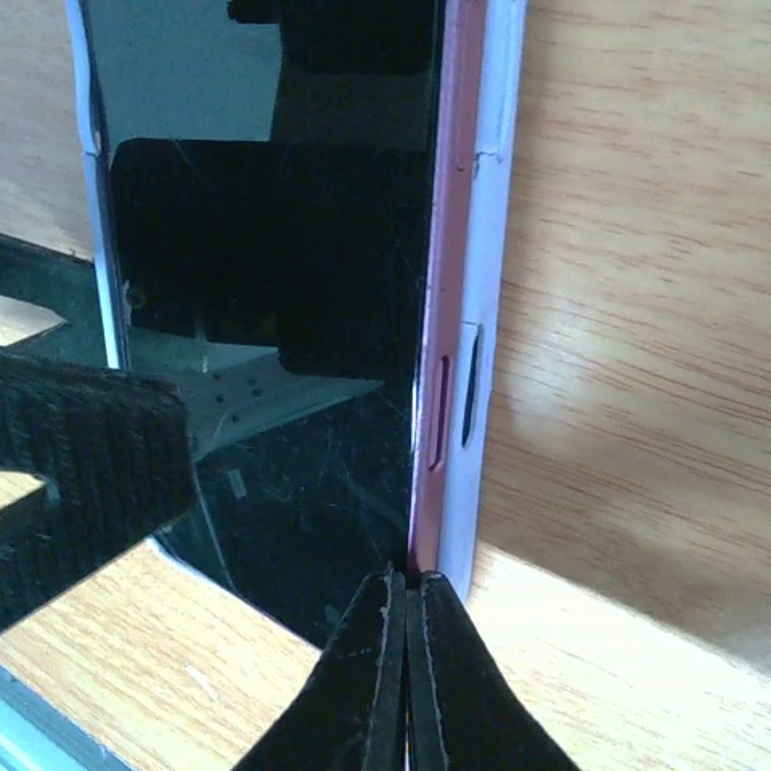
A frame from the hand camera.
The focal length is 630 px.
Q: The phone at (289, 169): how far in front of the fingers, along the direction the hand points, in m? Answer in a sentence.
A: Along the tool axis, the phone sits beyond the tool tip by 0.025 m.
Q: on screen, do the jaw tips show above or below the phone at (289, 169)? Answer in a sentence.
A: The jaw tips appear below the phone at (289, 169) in the image.
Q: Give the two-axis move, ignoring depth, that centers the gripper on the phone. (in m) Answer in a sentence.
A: For the TCP to aim directly at the phone, the required in-plane correction is 0.017 m left and 0.060 m up.
